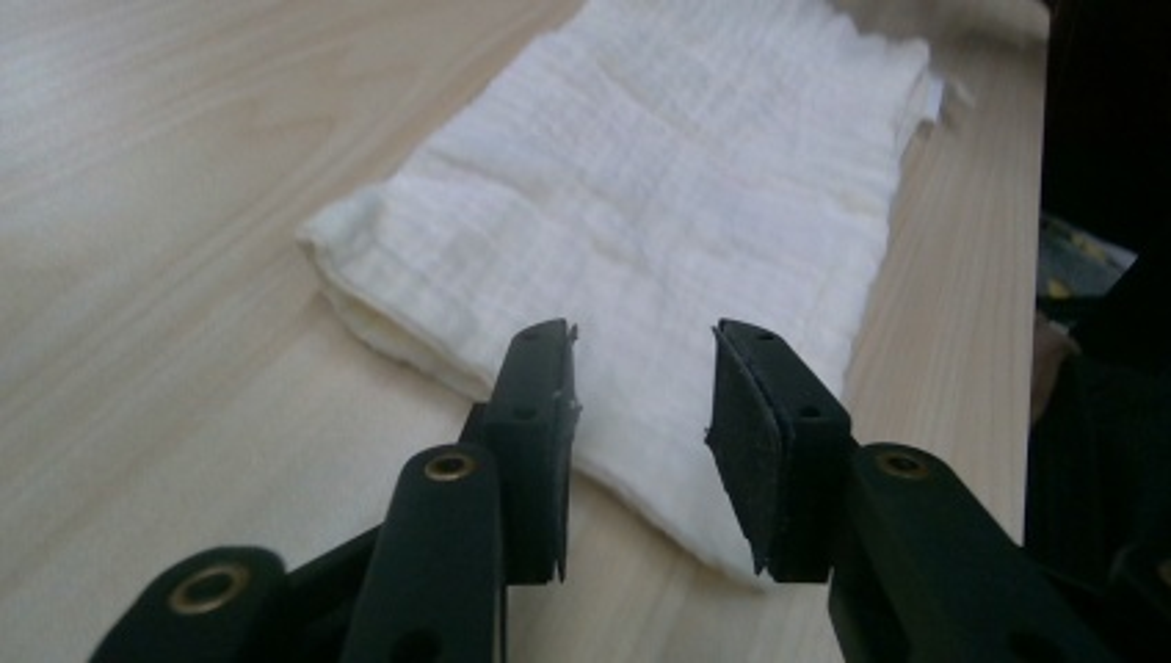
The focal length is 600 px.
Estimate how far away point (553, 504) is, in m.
0.075
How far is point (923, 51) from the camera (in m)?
0.320
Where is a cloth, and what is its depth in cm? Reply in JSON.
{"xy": [647, 197], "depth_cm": 20.5}
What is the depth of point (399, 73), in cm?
20.8
